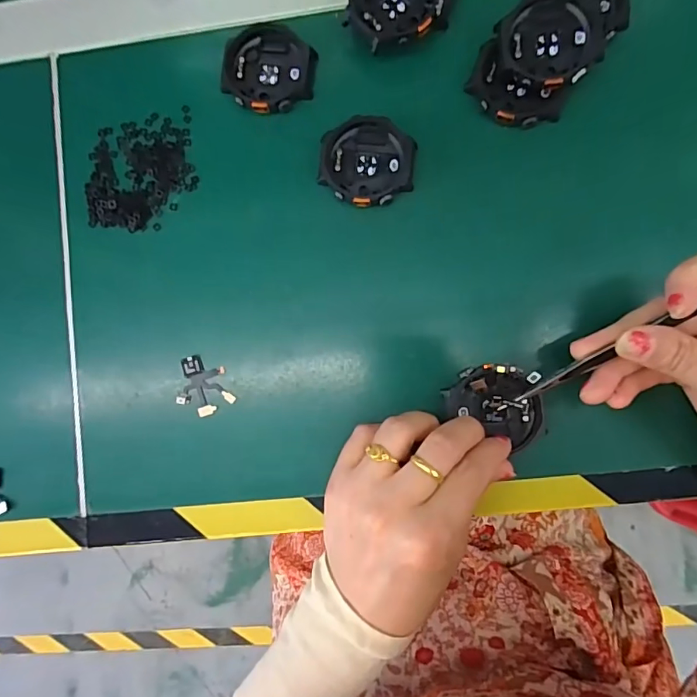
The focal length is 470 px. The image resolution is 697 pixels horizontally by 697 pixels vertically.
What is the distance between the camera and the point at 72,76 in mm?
295

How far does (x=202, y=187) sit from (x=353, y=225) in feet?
0.310

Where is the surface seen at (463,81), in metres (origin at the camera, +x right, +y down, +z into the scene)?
(0.066, -0.154, 0.270)

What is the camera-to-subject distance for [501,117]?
261 mm

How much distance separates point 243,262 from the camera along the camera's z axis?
279 mm

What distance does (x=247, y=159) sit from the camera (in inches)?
10.95

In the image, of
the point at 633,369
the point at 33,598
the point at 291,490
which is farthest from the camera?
the point at 33,598

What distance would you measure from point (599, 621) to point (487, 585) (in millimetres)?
78

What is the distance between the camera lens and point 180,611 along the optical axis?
3.471 ft

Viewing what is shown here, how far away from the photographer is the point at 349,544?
22.5 cm

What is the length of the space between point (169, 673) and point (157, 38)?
3.990 ft

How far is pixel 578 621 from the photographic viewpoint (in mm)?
330

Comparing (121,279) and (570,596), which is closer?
(121,279)

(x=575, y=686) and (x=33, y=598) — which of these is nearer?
(x=575, y=686)

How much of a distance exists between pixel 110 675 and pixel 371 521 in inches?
47.49

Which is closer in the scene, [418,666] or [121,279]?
[121,279]

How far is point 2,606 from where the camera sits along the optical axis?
1192 mm

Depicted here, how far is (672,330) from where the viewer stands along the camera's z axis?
0.209m

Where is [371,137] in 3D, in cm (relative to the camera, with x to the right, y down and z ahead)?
(1.3, -12.3, 27.2)

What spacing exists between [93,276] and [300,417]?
0.505 ft

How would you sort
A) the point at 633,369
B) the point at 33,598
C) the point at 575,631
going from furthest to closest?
the point at 33,598 → the point at 575,631 → the point at 633,369

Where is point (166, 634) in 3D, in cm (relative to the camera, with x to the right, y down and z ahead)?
(-41.3, 64.8, 105.8)

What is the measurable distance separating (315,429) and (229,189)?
0.496ft
